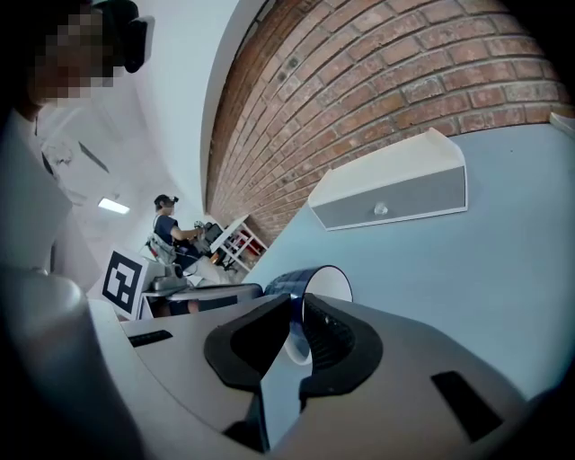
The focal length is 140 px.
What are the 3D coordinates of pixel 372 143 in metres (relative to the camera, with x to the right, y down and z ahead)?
(0.259, -0.287, 0.366)

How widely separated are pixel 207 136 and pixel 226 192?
83.1 centimetres

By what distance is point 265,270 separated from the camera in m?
0.331

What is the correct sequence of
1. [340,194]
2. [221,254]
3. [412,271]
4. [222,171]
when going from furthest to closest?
[221,254]
[222,171]
[340,194]
[412,271]

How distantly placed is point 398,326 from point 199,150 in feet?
4.100

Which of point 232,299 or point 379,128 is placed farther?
point 379,128

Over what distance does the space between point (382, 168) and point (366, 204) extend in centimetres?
6.1

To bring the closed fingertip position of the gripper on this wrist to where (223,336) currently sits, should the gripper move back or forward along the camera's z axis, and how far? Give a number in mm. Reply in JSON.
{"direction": "back", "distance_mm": 57}

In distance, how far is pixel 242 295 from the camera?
141 millimetres

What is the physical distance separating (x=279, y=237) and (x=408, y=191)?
1.160ft

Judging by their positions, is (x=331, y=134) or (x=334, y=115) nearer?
(x=334, y=115)

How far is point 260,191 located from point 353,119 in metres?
0.813

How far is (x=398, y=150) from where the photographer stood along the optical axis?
0.173m

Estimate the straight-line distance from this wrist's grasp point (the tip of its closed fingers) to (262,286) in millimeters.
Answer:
203

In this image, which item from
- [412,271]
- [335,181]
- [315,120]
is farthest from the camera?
[315,120]

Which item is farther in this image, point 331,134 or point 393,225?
point 331,134

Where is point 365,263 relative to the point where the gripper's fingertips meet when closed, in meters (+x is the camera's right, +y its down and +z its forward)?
(0.104, -0.008, 0.063)

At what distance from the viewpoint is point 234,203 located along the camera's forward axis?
1.595 metres

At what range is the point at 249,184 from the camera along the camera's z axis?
1.049m

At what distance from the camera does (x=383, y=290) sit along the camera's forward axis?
12.7 cm

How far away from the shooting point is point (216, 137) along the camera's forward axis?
2.598 feet

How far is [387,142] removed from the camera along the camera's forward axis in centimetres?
33.3

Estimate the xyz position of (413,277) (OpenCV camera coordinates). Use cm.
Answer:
(12.7, 5.0, 11.2)

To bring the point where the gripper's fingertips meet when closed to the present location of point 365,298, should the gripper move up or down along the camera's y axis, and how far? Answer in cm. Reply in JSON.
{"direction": "down", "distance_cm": 2.5}

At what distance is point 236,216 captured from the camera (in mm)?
2009

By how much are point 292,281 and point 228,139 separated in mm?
1007

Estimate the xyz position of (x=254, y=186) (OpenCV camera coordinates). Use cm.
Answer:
(-30.8, -34.7, 102.1)
